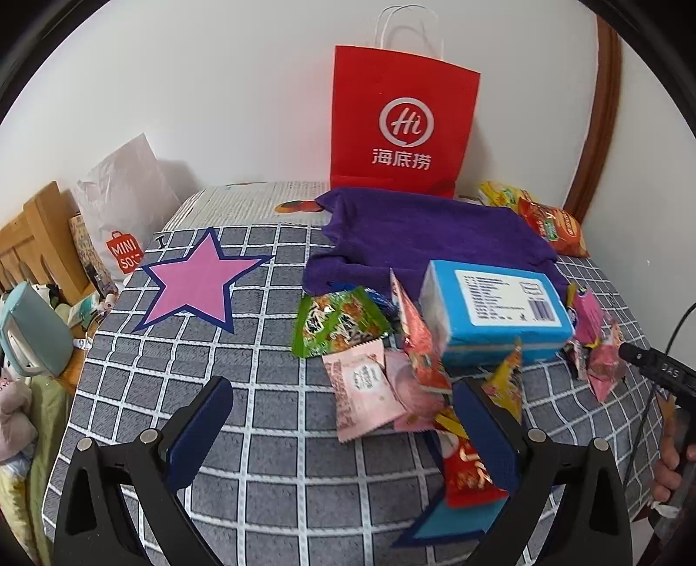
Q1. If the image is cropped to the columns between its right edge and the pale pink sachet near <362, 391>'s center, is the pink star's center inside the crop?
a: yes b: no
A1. b: no

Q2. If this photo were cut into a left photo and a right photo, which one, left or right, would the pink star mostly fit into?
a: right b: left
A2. b: left

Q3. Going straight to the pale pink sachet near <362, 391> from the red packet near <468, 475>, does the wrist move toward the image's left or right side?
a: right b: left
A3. b: left

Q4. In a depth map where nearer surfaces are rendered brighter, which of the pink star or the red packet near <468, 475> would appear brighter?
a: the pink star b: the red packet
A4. b: the red packet

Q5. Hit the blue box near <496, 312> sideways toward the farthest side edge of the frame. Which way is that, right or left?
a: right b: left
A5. b: left

